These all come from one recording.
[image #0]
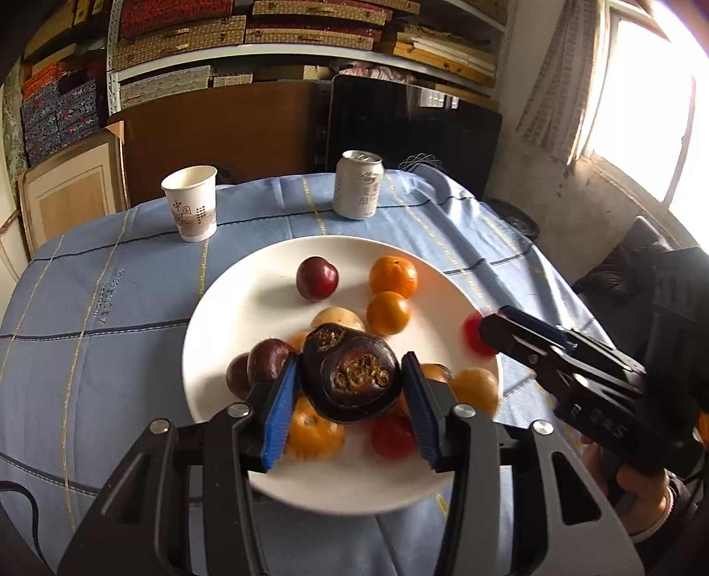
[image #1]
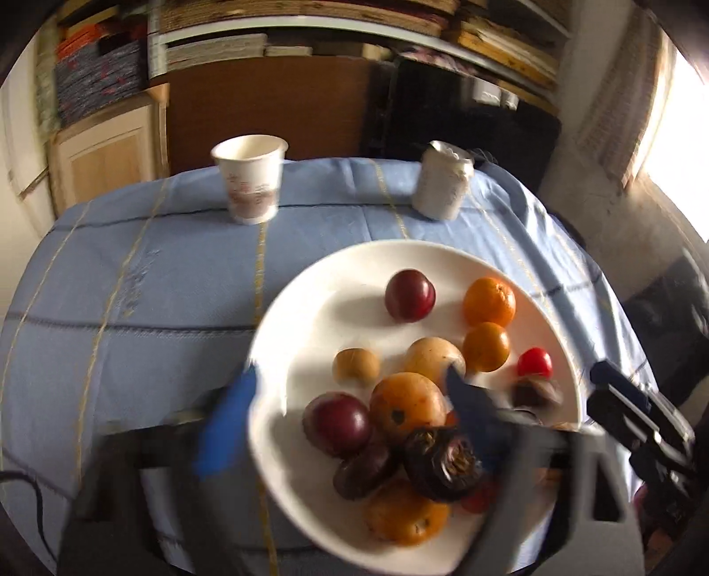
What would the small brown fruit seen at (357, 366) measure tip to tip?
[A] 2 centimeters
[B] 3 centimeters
[B]
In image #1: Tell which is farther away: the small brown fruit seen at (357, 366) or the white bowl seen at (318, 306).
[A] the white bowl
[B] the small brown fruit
[A]
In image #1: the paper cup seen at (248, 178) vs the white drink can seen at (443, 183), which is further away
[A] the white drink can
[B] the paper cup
[A]
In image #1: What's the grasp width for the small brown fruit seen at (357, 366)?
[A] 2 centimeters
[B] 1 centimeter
[A]
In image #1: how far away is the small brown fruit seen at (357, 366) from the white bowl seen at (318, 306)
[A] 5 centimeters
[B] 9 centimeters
[A]
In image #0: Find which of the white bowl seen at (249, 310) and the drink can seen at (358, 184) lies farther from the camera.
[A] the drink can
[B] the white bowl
[A]
